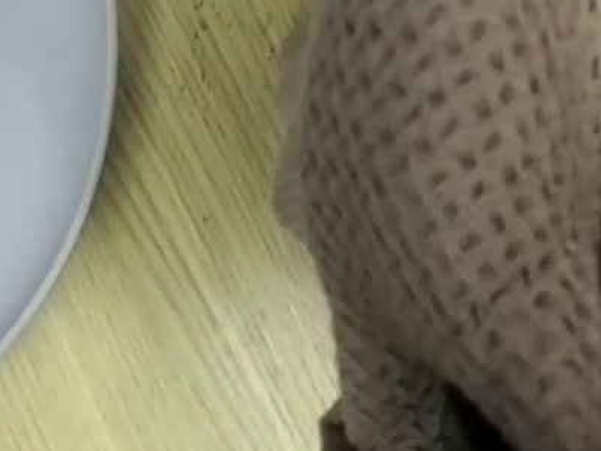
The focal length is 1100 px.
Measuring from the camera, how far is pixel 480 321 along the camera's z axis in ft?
0.457

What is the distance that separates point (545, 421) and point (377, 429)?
0.024 meters

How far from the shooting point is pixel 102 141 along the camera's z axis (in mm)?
302

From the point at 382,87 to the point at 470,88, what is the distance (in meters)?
0.011

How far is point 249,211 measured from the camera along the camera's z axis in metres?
0.332

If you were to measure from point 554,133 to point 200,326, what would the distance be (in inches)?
8.35

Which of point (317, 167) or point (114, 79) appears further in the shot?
point (114, 79)

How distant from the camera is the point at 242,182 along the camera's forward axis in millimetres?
329

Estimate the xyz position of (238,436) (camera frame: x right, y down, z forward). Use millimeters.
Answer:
(-20, 67, 348)

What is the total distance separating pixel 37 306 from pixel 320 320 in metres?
0.088

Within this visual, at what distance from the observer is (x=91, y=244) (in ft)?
1.063

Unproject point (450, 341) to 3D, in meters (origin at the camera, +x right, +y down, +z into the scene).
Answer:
(0.019, 0.015, 0.142)

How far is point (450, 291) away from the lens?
140 mm

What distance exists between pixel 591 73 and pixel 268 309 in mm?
210

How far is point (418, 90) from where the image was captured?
0.139 m

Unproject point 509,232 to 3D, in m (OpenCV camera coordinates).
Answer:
(0.026, 0.001, 0.138)

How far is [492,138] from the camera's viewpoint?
137 millimetres

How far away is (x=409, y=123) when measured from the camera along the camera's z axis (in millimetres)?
140

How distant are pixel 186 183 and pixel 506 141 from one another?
19.8 cm
